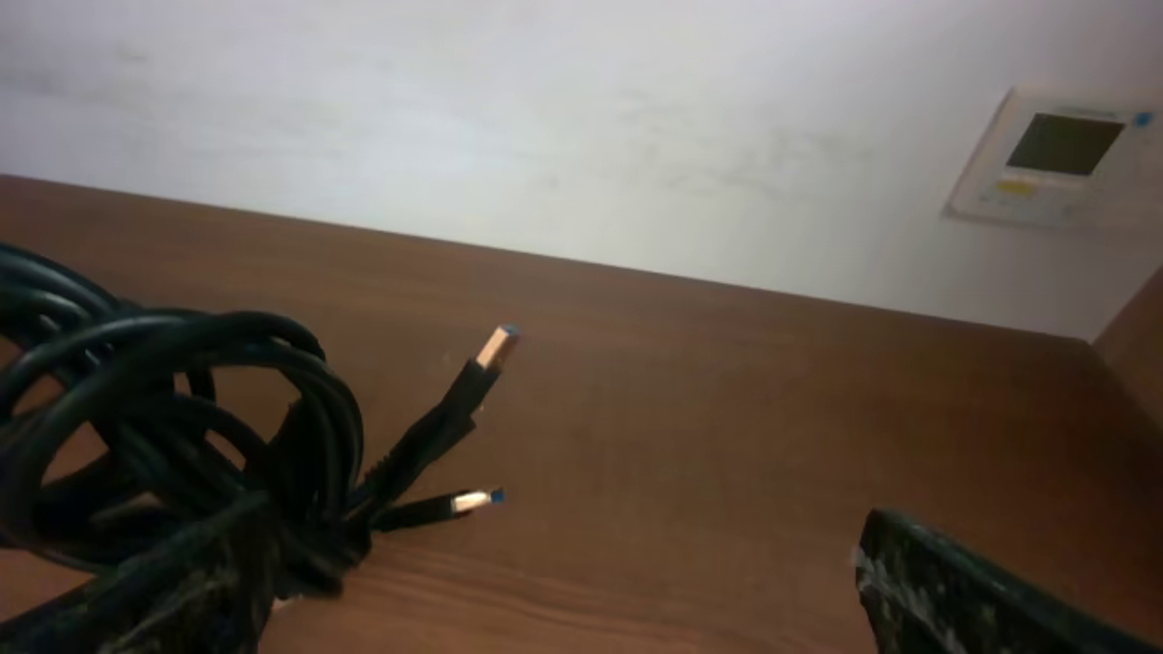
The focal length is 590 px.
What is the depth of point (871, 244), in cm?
64.7
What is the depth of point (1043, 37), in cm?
50.7
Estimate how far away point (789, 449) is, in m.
0.519
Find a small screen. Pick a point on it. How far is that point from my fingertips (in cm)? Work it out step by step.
Where the fingertips would meet: pixel (575, 541), depth ≈ 9.5 cm
Small screen: pixel (1051, 155), depth ≈ 55.2 cm
Ahead = object depth − fingertip depth = 55.2 − 9.5 = 45.7 cm
Right of the fingertips ≈ 44.9 cm
Down from the fingertips ≈ -19.5 cm
Distance = √(ahead² + right² + down²) = √(45.7² + 44.9² + (-19.5)²) = 67.0 cm
